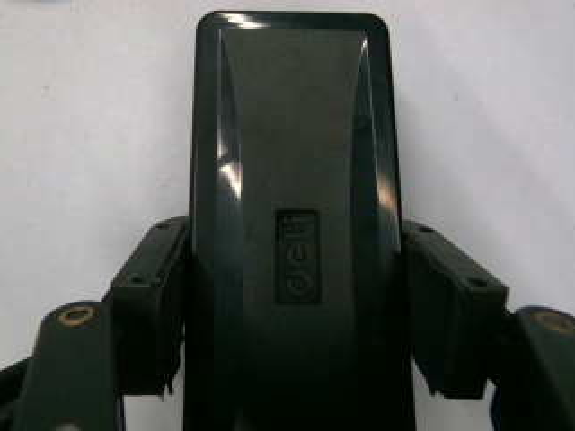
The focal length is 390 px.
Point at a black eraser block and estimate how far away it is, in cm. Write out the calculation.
Location: (297, 216)
Edge pixels: (191, 219), (399, 219)
Size in pixels = 399 - 191 = 208 px
Physical size ≈ 4.3 cm
Distance = focal length × physical size / size in pixels = 390 × 4.3 / 208 = 8.1 cm
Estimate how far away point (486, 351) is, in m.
0.06
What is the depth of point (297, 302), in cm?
7.7
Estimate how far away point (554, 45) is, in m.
0.13
